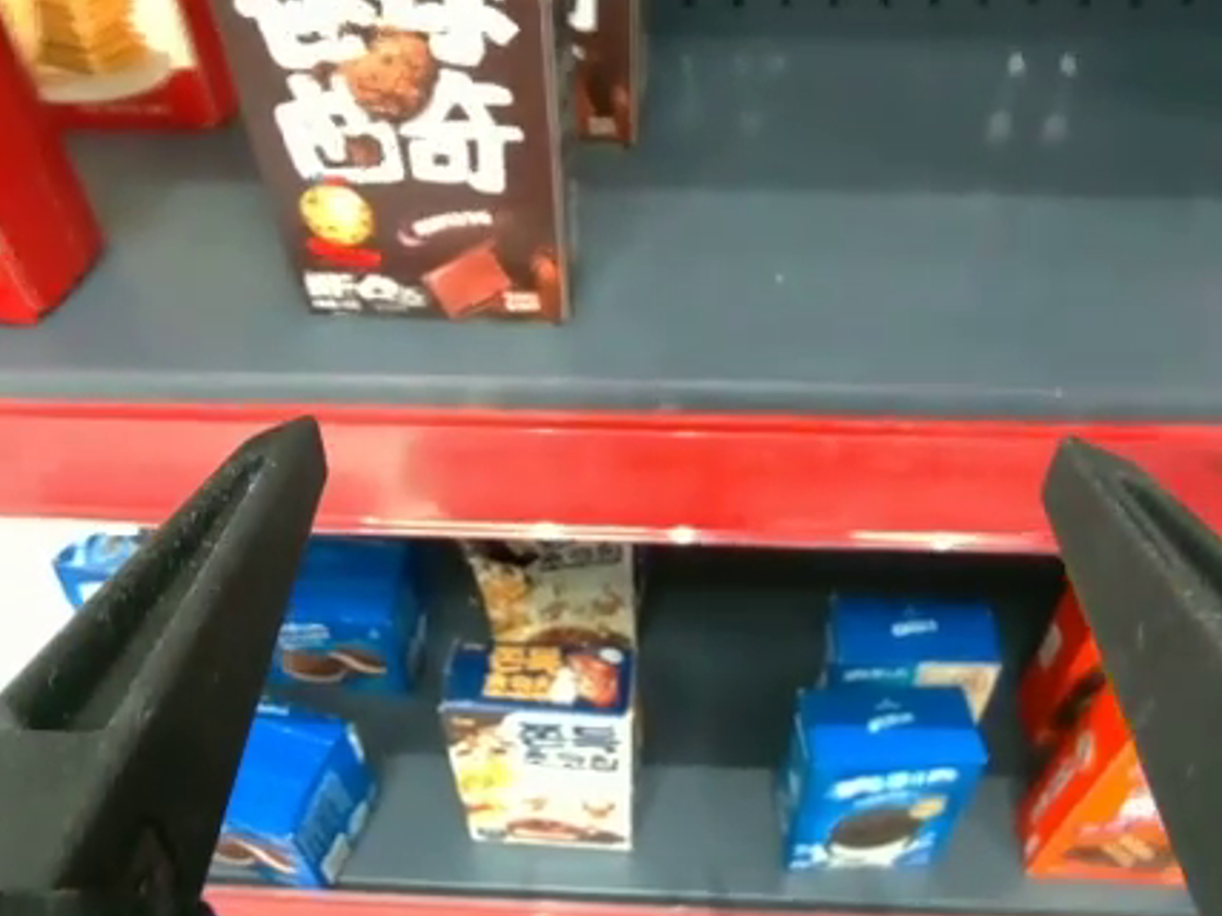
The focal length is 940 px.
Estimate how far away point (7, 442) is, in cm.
29.8
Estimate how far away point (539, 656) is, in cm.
52.2
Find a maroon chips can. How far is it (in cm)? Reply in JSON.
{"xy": [396, 75], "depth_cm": 25.0}
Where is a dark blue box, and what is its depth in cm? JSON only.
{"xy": [885, 757], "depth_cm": 51.7}
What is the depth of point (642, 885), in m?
0.60
